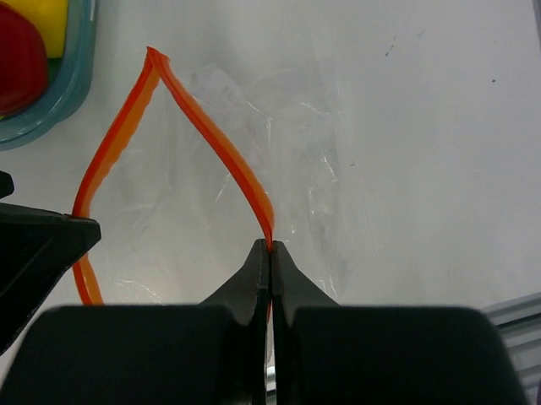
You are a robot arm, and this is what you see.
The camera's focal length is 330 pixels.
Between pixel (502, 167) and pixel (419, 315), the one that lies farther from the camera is pixel (502, 167).
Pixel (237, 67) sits 33.0 centimeters from the camera.
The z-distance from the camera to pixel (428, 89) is 35.4 centimeters.
